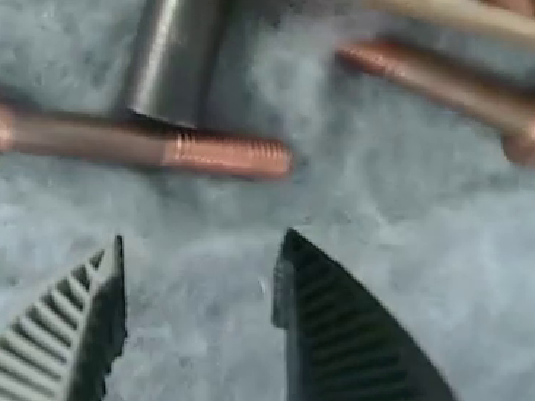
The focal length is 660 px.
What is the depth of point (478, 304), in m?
0.153
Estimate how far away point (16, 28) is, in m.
0.137
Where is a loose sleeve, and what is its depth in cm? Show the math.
Position in the image: (180, 34)
Endpoints: (139, 24), (219, 46)
Apparent span = √((219 - 139)² + (46 - 24)²) = 83 px
Real span ≈ 1.7 cm
Depth = focal length · real span / apparent span = 660 · 1.7 / 83 = 13.5 cm
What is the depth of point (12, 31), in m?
0.137
